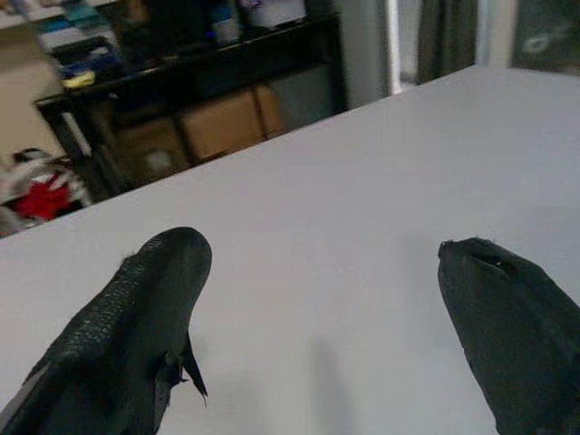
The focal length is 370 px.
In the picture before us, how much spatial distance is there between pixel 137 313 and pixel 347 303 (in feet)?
0.671

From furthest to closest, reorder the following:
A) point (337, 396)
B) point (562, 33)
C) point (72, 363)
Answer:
point (562, 33)
point (337, 396)
point (72, 363)

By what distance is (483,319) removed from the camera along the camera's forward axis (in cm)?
8.1

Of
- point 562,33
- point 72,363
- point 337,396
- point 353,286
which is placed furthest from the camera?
point 562,33

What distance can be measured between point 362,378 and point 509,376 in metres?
0.148

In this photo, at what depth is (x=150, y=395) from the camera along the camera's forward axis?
6.7 centimetres

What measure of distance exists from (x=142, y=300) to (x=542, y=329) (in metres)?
0.070

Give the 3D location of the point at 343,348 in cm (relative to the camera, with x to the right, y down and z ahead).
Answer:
(3.0, 8.0, 22.6)

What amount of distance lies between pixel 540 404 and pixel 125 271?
0.081 m

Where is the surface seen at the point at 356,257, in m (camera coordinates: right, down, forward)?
(0.049, 0.032, 0.290)

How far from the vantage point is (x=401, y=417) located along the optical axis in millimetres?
185

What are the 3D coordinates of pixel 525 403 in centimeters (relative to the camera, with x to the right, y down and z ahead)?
(4.3, 3.5, 6.9)

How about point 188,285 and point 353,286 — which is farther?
point 353,286

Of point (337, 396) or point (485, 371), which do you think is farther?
point (337, 396)

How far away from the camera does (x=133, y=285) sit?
6.8cm

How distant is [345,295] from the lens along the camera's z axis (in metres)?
0.259

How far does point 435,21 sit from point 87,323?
142.3cm

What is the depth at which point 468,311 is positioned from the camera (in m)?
0.087

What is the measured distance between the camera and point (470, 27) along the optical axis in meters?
1.123

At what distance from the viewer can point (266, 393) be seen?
21.1cm

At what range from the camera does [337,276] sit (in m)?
0.277

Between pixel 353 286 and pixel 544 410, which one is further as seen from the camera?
pixel 353 286
